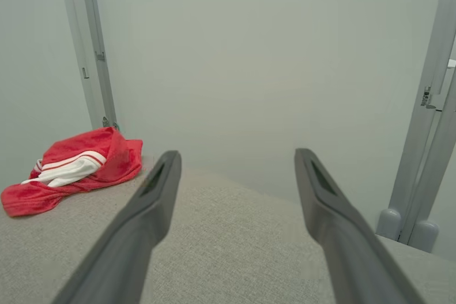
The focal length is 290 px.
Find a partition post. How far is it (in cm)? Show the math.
Pixel: (89, 43)
Edge pixels: (72, 30), (100, 25)
Span in the image = √((100 − 72)² + (30 − 25)²) = 28 px
Physical span ≈ 9.5 cm
Distance = focal length × physical span / span in the image = 290 × 9.5 / 28 = 98.4 cm
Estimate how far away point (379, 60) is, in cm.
52.8
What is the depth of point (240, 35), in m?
0.680
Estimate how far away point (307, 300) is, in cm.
25.7
